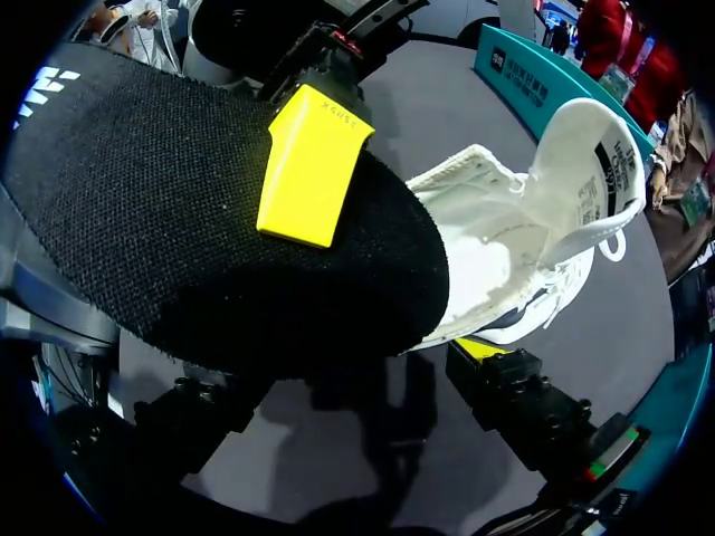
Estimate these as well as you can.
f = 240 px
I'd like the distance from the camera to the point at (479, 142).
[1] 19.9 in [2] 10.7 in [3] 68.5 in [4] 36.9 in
[2] 10.7 in
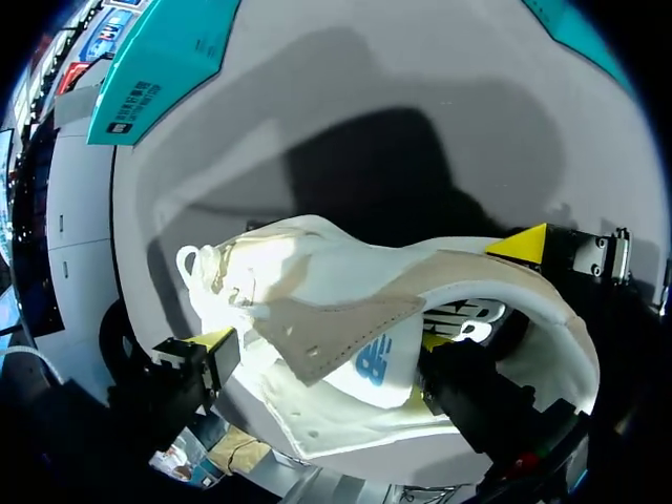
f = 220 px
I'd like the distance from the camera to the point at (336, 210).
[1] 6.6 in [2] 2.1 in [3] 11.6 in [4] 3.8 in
[1] 6.6 in
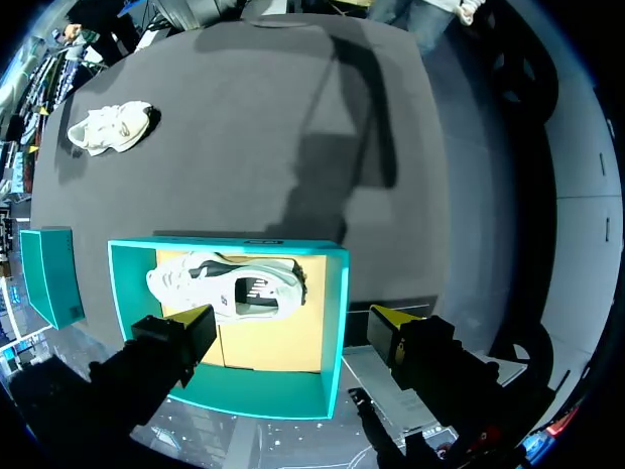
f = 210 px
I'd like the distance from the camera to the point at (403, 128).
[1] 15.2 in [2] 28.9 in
[1] 15.2 in
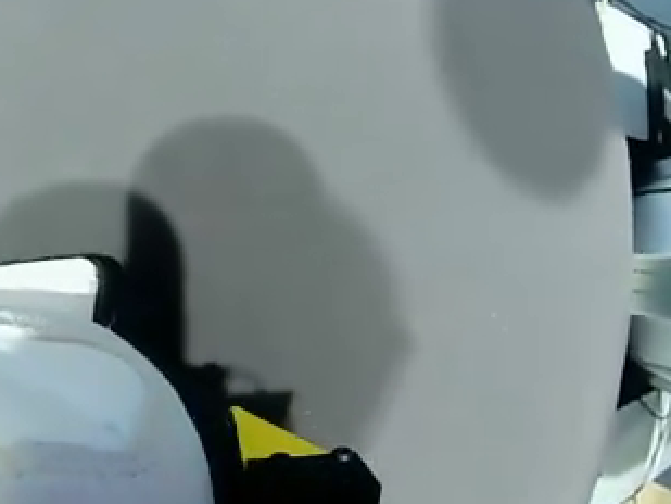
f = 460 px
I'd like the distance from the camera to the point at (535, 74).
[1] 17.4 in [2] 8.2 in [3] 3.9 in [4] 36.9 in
[2] 8.2 in
